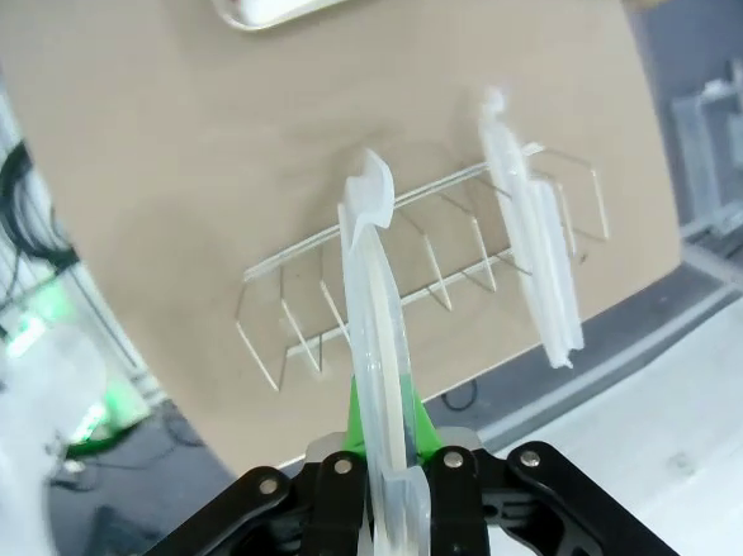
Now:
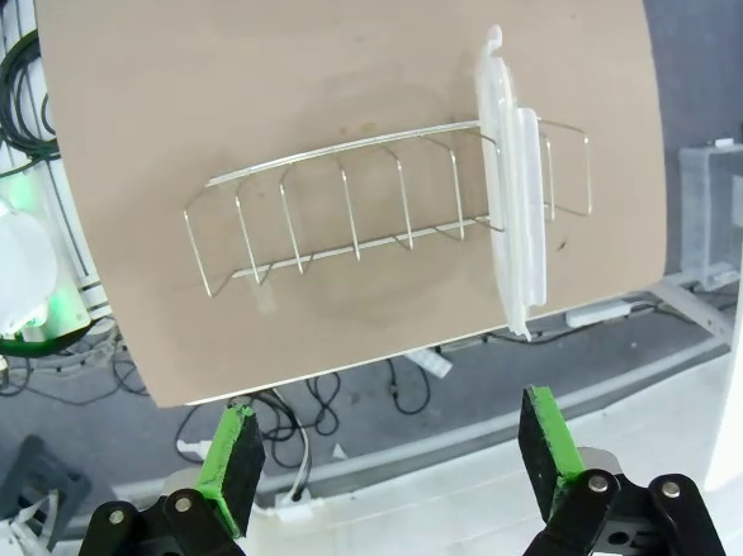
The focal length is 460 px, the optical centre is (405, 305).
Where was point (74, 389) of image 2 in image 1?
[133, 455]
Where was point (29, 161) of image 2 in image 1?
[52, 273]
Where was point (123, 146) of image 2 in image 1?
[150, 256]
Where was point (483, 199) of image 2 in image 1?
[503, 234]
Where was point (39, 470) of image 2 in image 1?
[116, 538]
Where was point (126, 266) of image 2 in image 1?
[181, 365]
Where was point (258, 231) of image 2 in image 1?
[300, 309]
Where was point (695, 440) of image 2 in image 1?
[738, 381]
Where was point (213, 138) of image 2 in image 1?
[237, 233]
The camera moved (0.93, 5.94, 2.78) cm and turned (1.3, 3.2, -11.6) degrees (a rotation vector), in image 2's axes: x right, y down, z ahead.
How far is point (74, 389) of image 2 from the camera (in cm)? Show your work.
In image 1: (133, 455)
Lens distortion: too large to triangulate
Estimated depth ~ 148.7 cm
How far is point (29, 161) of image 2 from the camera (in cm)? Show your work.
In image 1: (52, 273)
Lens distortion: too large to triangulate
Estimated depth ~ 44.2 cm
